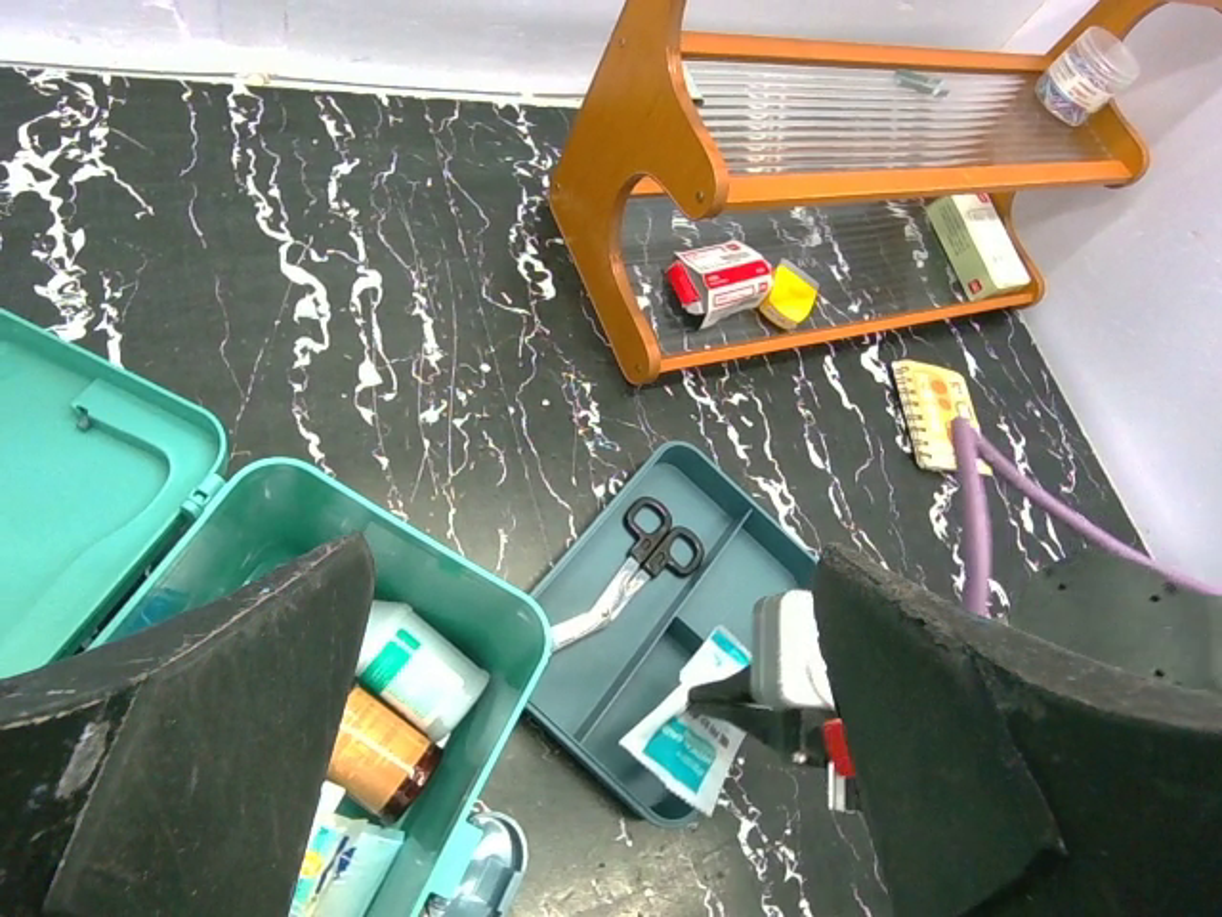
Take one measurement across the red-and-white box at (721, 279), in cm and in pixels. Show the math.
Actual size ≈ 5.8 cm
Edges: (708, 247), (735, 312)
Apparent size = sqrt((735 - 708)^2 + (312 - 247)^2) = 70 px
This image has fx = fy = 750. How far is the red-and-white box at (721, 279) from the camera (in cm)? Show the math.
Distance = focal length * actual size / apparent size = 750 * 5.8 / 70 = 62.1 cm
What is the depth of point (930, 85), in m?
0.595
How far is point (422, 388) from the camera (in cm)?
50.3
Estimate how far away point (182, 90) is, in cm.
53.0
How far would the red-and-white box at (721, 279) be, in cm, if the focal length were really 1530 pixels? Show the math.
Distance = focal length * actual size / apparent size = 1530 * 5.8 / 70 = 126.8 cm
